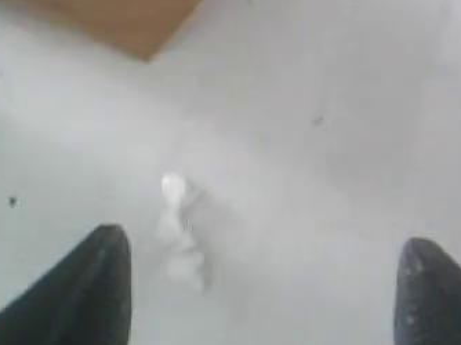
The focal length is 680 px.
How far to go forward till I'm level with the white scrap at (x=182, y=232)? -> About 0.257 meters, forward only.
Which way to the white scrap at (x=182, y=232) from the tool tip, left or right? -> Left.
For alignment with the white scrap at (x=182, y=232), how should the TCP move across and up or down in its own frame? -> The gripper should go 0.049 meters left and 0.146 meters down.
